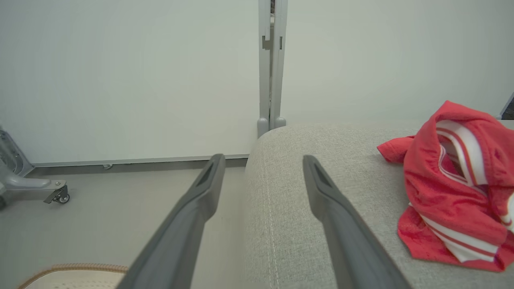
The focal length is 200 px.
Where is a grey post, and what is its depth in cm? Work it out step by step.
Pixel: (270, 60)
Edges: (259, 68), (283, 68)
Apparent size = 283 - 259 = 24 px
Physical size ≈ 7.7 cm
Depth = focal length × physical size / apparent size = 200 × 7.7 / 24 = 64.2 cm
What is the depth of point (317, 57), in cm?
61.2
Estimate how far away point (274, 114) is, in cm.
70.8
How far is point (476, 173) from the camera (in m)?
0.165
